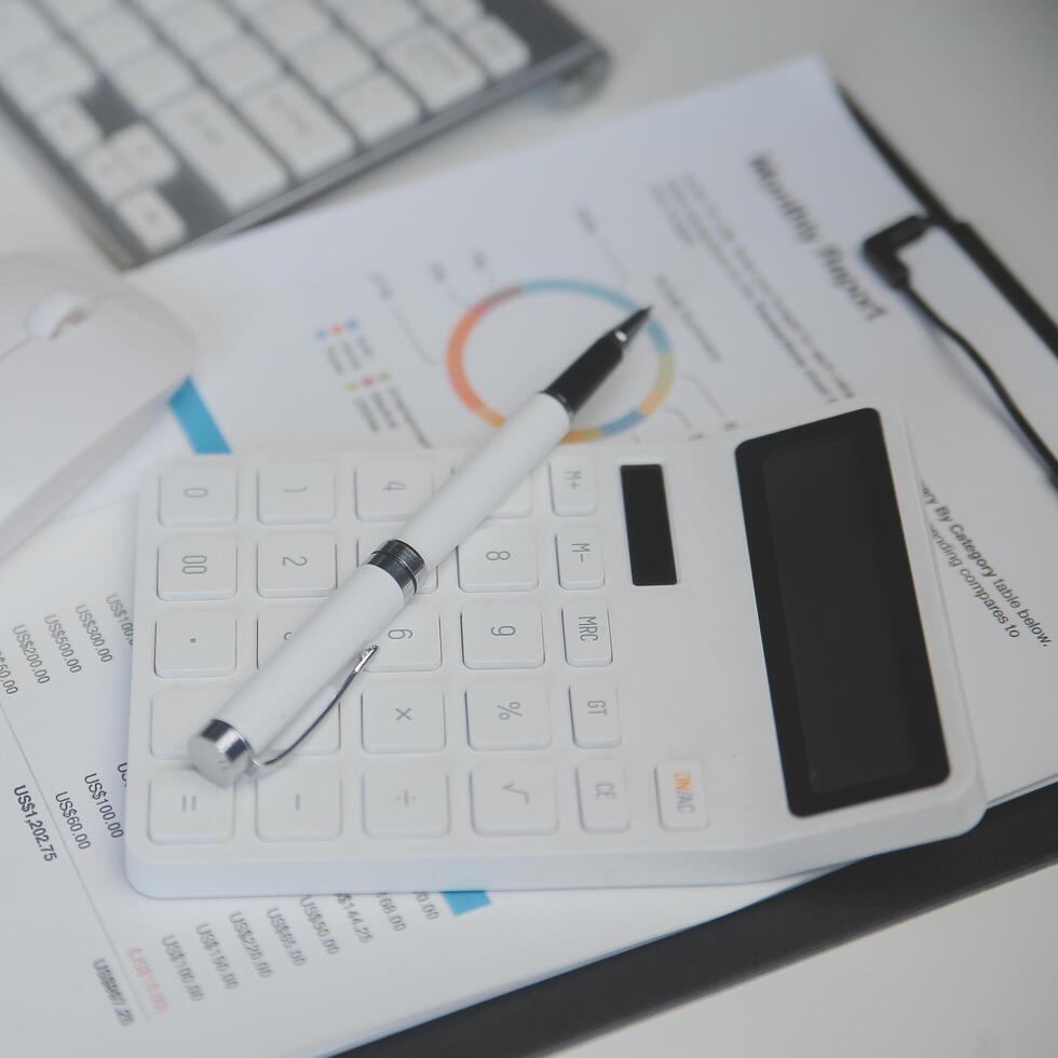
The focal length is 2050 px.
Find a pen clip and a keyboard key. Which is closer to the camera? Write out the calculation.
Pen clip: at (322, 716), depth ≈ 43.0 cm
Keyboard key: at (221, 151), depth ≈ 52.8 cm
Depths: 43.0 < 52.8
Answer: pen clip
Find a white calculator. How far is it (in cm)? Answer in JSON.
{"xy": [558, 673], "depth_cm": 43.8}
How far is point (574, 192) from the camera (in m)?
0.541
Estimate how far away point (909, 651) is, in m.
0.427
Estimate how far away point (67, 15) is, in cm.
55.0
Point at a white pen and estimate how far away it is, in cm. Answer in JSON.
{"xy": [397, 577], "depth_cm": 44.0}
